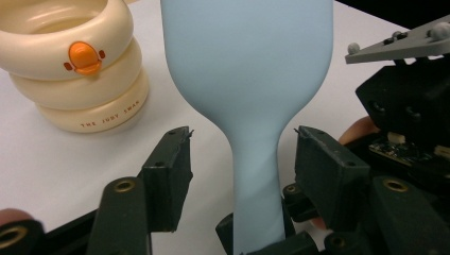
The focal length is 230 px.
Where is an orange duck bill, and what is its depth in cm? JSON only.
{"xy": [85, 58], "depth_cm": 15.4}
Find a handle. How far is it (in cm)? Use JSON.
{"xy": [255, 159], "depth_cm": 9.1}
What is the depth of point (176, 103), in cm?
25.4
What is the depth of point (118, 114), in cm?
21.0
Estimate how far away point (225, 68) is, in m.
0.08
